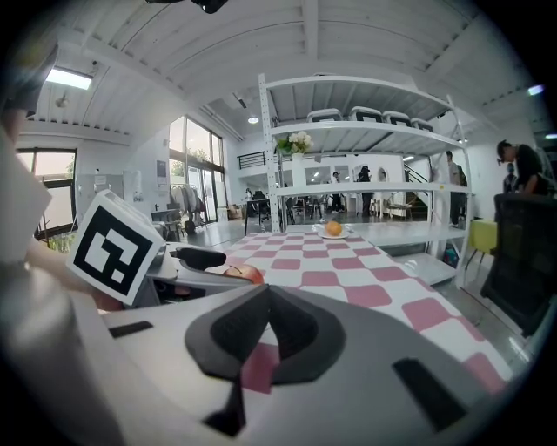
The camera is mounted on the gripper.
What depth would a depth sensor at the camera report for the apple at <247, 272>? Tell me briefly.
Depth: 0.7 feet.
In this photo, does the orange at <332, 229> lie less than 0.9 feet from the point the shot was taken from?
no
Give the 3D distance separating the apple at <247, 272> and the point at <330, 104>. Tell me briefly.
Around 5.1 feet, point to point.
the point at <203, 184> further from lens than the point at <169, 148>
yes
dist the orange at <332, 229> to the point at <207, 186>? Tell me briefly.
It's about 18.0 feet.
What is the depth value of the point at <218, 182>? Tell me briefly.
Its depth is about 18.1 feet.
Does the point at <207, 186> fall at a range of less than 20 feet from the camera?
yes
